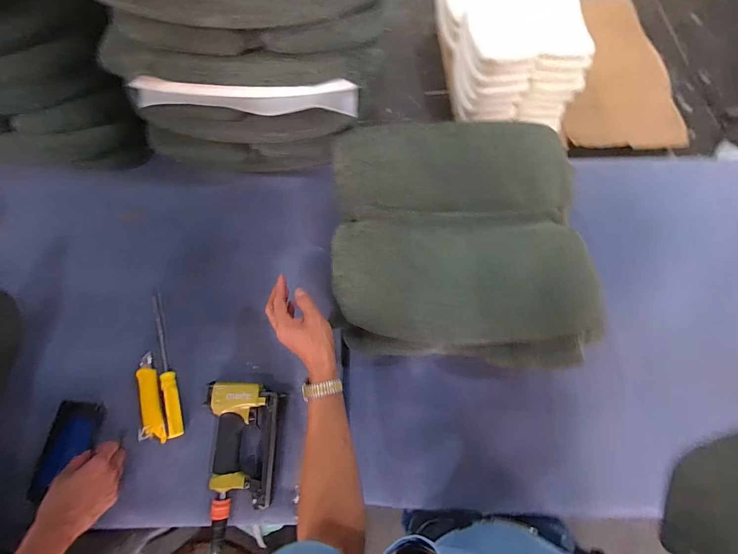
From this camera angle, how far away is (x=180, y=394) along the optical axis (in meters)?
0.646

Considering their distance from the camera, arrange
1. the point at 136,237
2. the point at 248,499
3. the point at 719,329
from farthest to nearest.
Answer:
1. the point at 136,237
2. the point at 719,329
3. the point at 248,499

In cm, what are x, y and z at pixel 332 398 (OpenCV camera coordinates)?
(-5.2, 17.1, 47.8)

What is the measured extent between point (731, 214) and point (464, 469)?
87.5 cm

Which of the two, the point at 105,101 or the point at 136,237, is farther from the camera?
the point at 136,237

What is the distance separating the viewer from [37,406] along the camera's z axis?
691 millimetres

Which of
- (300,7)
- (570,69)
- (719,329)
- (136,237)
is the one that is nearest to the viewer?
(300,7)

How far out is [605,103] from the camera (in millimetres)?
1640

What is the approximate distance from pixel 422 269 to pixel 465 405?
11.65 inches

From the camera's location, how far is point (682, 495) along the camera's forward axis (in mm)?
359

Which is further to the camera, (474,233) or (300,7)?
(474,233)

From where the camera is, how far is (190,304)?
28.12 inches

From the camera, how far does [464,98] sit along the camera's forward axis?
156.8cm

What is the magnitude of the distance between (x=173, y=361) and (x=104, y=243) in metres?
0.389

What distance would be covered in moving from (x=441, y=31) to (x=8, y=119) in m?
1.982

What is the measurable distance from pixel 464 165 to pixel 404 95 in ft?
5.657

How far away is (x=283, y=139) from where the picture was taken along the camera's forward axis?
2.240 feet

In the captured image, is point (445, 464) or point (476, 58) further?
point (476, 58)

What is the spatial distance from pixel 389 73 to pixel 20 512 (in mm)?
2253

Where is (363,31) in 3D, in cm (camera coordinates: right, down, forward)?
(-0.9, -37.1, 51.7)

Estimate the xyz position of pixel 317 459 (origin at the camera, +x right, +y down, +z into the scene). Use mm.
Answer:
(-67, 238, 446)

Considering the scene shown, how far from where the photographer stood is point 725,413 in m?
0.678

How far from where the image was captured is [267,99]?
59.5 cm
